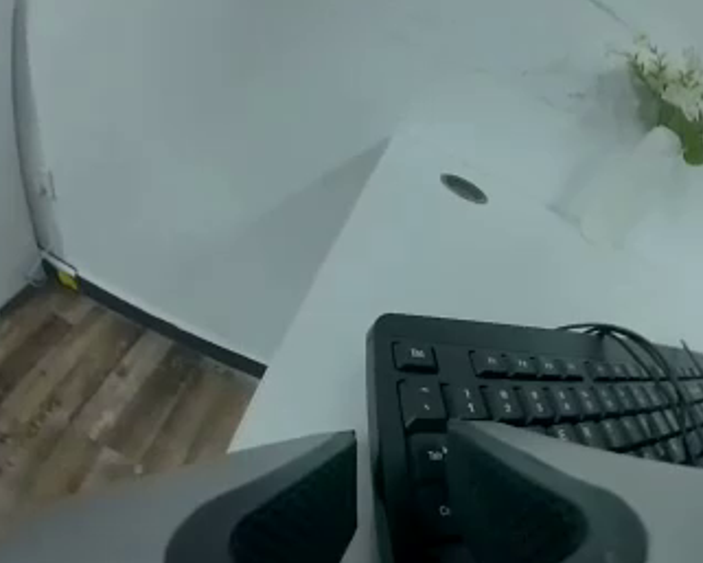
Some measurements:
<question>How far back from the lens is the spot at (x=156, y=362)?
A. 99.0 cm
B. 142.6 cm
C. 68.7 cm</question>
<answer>A.</answer>
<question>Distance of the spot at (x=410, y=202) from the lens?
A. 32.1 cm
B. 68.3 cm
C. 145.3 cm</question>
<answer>A.</answer>
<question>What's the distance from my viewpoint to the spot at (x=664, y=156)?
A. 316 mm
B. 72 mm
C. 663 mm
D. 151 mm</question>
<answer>A.</answer>
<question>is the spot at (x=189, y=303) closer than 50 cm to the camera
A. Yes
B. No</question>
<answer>B.</answer>
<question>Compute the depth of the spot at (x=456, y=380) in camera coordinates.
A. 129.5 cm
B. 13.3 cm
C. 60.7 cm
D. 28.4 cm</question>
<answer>B.</answer>
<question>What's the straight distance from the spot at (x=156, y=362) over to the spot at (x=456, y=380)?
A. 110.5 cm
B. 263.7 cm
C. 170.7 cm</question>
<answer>A.</answer>
